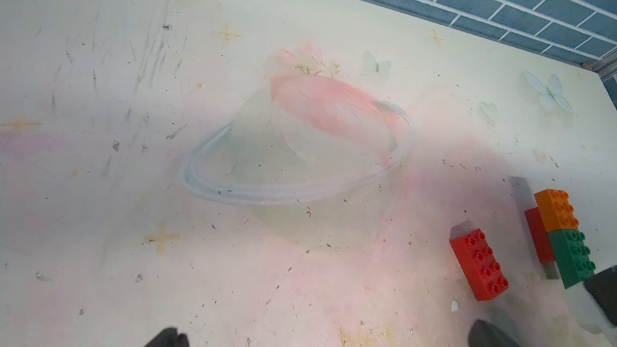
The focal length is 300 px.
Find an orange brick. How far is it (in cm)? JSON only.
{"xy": [552, 199], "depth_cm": 36.8}
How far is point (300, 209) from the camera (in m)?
0.28
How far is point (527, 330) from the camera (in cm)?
32.8
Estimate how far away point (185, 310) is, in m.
0.22
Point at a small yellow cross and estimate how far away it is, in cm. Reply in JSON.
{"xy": [163, 236], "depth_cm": 23.7}
